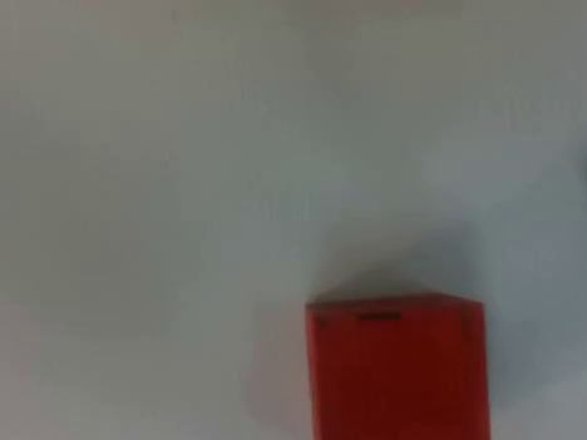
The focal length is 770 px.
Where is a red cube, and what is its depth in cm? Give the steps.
Position in the image: (396, 364)
Opposite edges: (312, 394), (487, 382)
Size in pixels = √((487 - 312)² + (394 - 382)²) = 175 px
Actual size ≈ 4.8 cm
Depth = focal length · actual size / size in pixels = 770 · 4.8 / 175 = 21.1 cm
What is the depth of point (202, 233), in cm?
25.7
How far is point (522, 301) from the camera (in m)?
0.261
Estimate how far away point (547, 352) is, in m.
0.263
